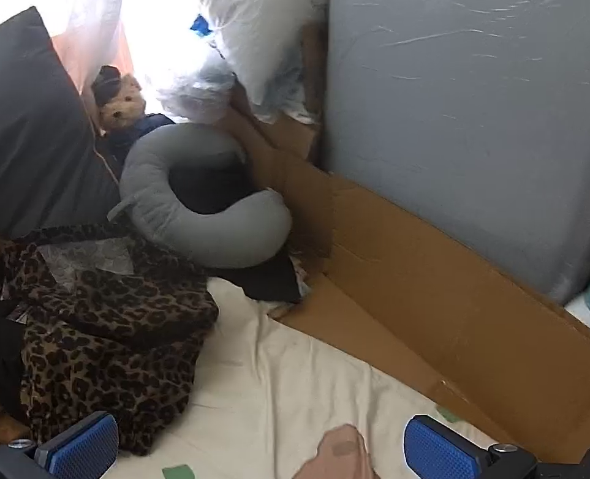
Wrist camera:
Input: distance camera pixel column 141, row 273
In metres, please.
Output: Approximately 0.681 metres.
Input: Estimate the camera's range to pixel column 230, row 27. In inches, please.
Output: Approximately 25.8 inches.
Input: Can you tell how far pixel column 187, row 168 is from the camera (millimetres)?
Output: Approximately 796 millimetres.
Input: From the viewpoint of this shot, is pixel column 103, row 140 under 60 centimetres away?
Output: No.
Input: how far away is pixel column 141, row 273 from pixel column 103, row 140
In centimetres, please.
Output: Approximately 27.7 centimetres.
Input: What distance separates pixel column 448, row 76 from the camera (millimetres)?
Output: Approximately 535 millimetres.
